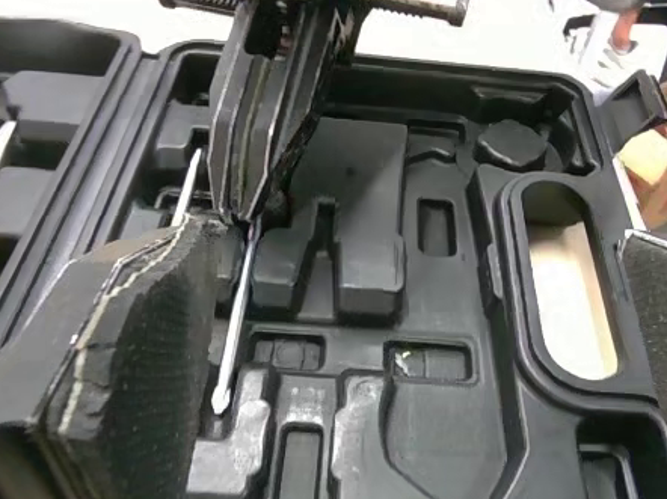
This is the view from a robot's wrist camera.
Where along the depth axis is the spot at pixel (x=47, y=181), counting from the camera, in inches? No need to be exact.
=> 9 in.
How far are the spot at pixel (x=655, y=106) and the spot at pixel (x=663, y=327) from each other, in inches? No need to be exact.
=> 7 in.
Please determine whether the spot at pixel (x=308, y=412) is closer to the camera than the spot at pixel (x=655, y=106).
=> Yes.
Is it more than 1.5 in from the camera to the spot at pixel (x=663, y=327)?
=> Yes.
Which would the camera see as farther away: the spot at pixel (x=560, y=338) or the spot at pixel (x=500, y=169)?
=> The spot at pixel (x=500, y=169).
